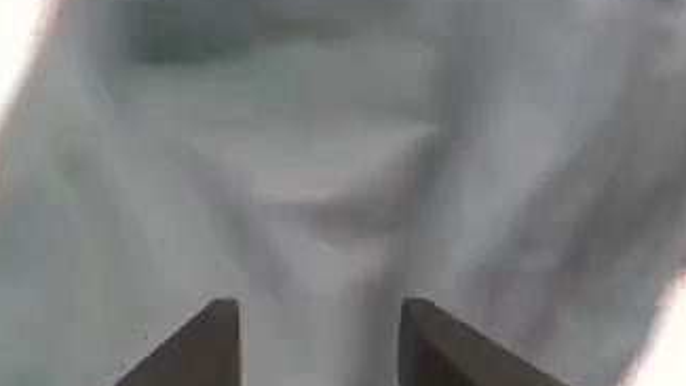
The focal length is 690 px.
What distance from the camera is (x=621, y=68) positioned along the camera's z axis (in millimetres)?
226

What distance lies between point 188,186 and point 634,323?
0.526ft

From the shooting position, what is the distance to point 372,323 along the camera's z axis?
0.23m

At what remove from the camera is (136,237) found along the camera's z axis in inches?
9.94

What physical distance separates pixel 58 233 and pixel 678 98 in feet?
0.74

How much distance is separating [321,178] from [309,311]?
4.8 centimetres

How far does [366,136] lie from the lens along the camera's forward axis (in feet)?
0.81

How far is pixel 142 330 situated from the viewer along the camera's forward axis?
0.23 meters

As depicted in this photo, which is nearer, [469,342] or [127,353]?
[469,342]

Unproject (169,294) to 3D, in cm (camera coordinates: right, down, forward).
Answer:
(-6.3, 3.7, 24.0)

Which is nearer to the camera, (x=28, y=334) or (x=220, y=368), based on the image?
(x=220, y=368)

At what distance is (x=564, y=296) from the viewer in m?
0.22

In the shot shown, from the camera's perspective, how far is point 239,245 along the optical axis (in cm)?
24.3

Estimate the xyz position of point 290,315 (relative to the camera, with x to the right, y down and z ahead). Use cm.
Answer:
(-1.9, 4.2, 23.0)

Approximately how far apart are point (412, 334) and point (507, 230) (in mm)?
124

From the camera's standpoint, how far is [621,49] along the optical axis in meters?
0.23

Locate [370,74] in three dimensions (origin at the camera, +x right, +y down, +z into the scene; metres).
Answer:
(0.009, -0.043, 0.253)

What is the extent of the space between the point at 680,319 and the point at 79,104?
0.25m

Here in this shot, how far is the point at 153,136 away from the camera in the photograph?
0.27 meters

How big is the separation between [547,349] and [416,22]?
0.12 meters

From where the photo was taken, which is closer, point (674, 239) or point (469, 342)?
point (469, 342)
